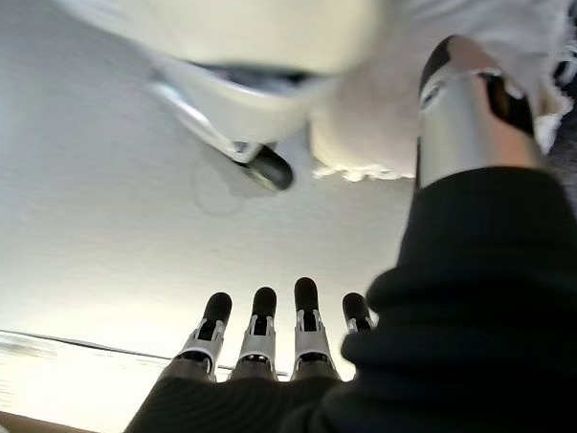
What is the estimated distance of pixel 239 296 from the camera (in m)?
0.59

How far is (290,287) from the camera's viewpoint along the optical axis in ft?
1.98

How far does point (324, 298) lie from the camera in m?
0.62

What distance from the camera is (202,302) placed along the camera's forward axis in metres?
0.59
